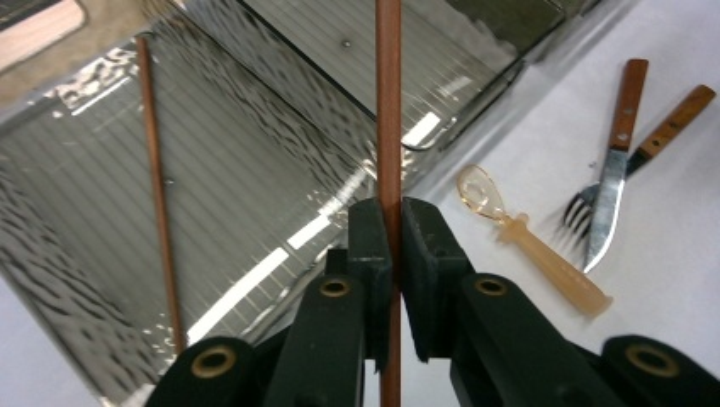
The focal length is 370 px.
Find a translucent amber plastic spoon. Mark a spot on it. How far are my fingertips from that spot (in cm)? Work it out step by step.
Where the fingertips would meet: at (391, 228), depth ~ 11.4 cm
Translucent amber plastic spoon: at (581, 292), depth ~ 23.8 cm
Forward = object depth - fingertip depth = 23.8 - 11.4 = 12.4 cm
Right of the fingertips ~ 13.4 cm
Down from the fingertips ~ 5.0 cm
Total distance = sqrt(forward**2 + right**2 + down**2) = sqrt(12.4**2 + 13.4**2 + 5.0**2) = 18.9 cm
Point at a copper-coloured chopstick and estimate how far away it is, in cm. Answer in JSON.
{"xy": [143, 55], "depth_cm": 29.6}
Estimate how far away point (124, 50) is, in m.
0.300
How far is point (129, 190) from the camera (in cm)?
25.9
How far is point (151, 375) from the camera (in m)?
0.194
